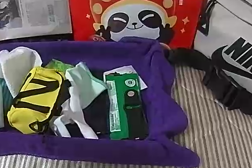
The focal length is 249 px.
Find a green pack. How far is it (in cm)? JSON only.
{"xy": [126, 103], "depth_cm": 37.8}
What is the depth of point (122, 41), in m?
0.44
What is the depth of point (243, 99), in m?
0.37
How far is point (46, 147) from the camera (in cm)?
31.4
